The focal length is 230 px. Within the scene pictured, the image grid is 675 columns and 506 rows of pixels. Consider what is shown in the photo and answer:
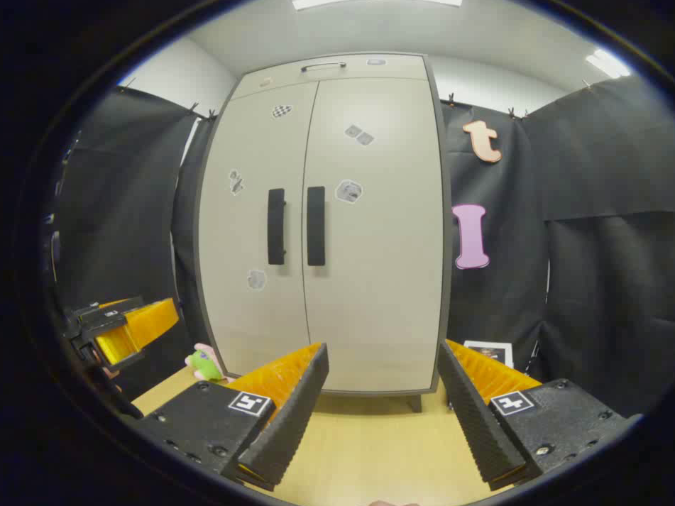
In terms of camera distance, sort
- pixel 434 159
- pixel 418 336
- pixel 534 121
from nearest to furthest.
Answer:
1. pixel 434 159
2. pixel 418 336
3. pixel 534 121

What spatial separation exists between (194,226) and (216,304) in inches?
8.03

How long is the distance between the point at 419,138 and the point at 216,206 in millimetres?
439

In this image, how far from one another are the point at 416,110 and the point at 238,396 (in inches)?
20.73

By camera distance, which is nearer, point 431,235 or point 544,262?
point 431,235

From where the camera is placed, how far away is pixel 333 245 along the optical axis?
0.403 m

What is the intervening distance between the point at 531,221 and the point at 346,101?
0.956m

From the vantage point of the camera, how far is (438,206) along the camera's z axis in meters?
0.363

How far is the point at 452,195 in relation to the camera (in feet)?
2.698

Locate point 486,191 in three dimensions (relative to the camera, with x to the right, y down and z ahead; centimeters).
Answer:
(62.7, -31.3, 79.5)

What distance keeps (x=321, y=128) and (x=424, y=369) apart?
611 mm

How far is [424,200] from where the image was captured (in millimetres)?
368

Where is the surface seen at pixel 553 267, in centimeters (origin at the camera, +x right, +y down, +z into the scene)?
(97.2, 6.9, 69.0)

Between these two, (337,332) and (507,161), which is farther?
(507,161)

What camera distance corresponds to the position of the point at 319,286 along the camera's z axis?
0.415 meters

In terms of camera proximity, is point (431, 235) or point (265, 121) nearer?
point (431, 235)

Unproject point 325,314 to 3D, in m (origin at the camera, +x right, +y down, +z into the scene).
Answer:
(-0.026, 0.133, 0.421)

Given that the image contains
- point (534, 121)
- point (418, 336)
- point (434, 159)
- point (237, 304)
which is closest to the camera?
point (434, 159)

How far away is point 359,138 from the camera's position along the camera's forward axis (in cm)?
38.2

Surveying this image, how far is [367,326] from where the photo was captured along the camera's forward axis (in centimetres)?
41.1

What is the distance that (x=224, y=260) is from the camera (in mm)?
443

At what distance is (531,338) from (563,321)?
0.740 ft

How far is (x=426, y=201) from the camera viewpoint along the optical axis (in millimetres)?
367
